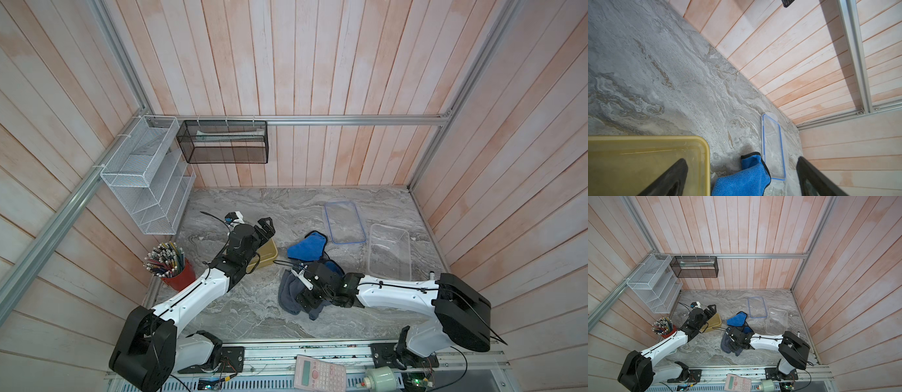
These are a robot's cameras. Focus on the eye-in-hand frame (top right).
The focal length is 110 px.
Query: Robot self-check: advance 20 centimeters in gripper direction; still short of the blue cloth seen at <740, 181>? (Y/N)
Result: N.
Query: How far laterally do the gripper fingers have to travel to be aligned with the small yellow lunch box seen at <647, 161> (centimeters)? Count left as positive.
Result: 15.8
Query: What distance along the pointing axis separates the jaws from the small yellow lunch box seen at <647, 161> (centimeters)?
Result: 5.9
